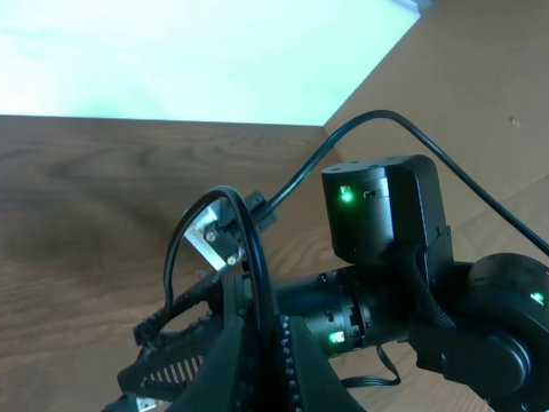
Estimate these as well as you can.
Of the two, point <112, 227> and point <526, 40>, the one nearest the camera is point <112, 227>.
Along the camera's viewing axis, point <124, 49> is 53.0cm out.
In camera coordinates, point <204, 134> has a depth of 74.8cm.
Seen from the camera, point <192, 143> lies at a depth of 71.4cm.
